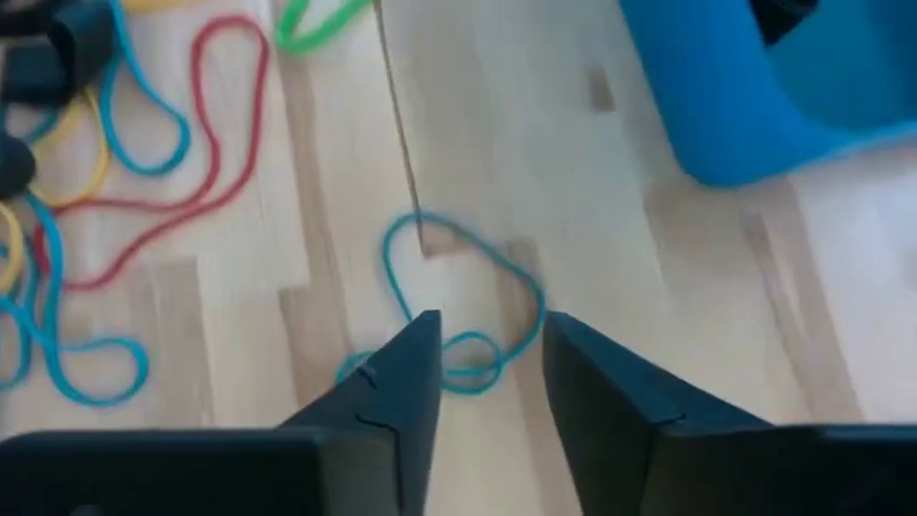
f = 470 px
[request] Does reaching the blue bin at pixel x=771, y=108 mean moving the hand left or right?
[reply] The blue bin at pixel x=771, y=108? right.
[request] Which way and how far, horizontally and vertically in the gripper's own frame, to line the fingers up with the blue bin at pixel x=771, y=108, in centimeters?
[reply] To center the blue bin at pixel x=771, y=108 on the tool axis, the gripper moves 7.5 centimeters to the right and 4.9 centimeters up.
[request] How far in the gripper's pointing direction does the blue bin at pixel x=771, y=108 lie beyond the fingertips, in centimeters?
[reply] 3.6 centimeters.
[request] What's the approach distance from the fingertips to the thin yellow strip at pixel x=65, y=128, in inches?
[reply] About 4.0 inches along the axis.
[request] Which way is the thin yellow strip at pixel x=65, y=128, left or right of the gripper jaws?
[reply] Going by the photo, left.
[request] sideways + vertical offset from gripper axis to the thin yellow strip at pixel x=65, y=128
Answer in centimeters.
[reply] Move 17.3 centimeters to the left and 3.8 centimeters up.
